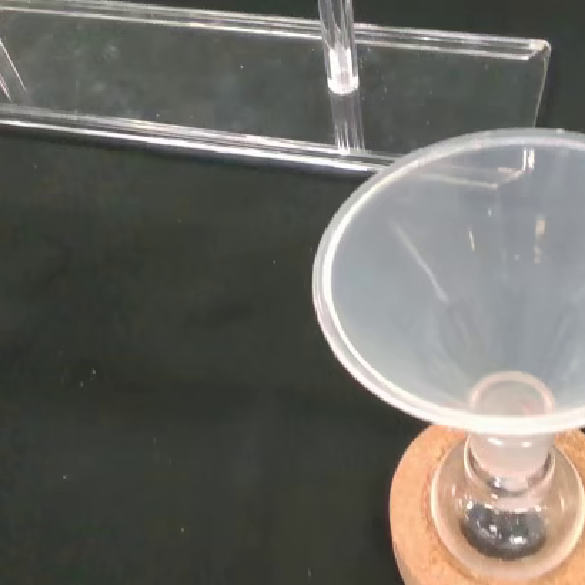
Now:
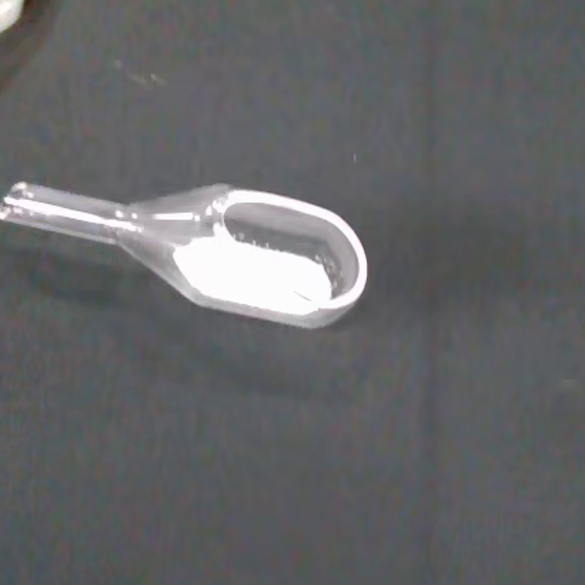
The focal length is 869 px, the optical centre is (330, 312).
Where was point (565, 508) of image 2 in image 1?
out of view
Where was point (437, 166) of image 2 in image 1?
out of view
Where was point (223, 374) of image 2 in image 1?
out of view
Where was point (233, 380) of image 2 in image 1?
out of view
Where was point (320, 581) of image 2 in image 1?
out of view
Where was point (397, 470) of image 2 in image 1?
out of view
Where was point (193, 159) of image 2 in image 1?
out of view
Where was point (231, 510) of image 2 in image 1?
out of view
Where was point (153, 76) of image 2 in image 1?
out of view
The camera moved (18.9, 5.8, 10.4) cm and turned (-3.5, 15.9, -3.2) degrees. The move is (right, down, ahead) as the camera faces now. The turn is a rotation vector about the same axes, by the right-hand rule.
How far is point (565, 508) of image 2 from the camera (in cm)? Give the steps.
Match in image 1: out of view, so can't triangulate
Depth by eye ≈ 24.6 cm
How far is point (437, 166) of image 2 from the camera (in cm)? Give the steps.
Match in image 1: out of view, so can't triangulate
Depth by eye ≈ 30.2 cm
